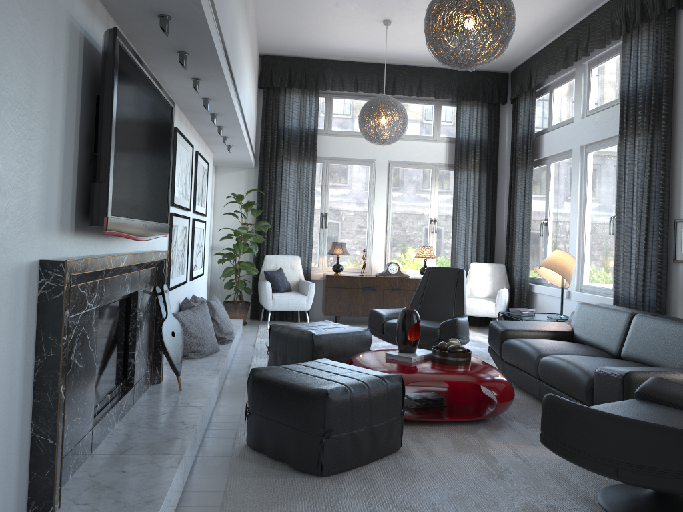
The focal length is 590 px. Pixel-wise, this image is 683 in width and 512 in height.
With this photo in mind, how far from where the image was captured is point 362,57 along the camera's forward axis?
24.0 feet

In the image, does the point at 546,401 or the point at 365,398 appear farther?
the point at 365,398

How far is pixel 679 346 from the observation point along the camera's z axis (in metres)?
3.36

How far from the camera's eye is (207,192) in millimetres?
5897

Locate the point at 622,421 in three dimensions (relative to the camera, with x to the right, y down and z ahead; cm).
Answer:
(99, 66, 208)

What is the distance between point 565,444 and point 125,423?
1868 mm

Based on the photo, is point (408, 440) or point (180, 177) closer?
point (408, 440)

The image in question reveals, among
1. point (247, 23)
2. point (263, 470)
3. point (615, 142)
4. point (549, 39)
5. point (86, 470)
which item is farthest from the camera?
point (549, 39)

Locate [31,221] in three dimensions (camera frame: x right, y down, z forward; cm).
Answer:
(-90, -3, 171)

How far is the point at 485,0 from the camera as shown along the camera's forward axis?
311cm

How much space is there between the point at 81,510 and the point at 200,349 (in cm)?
234

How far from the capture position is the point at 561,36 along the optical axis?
244 inches

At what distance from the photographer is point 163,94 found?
2.89 m

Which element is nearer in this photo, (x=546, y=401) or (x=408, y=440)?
(x=546, y=401)

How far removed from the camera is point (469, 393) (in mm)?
3944

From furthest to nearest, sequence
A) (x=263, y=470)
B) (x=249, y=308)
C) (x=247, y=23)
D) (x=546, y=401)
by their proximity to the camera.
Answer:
(x=249, y=308), (x=247, y=23), (x=263, y=470), (x=546, y=401)

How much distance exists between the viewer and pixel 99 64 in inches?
89.4

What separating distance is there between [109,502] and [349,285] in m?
5.24

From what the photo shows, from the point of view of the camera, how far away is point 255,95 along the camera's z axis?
22.1 ft

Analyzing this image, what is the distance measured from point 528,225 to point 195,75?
4781 mm

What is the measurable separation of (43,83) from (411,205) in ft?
20.3

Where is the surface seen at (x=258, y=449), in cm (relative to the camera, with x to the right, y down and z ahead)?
(-39, 102, 276)

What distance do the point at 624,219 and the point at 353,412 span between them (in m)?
3.47
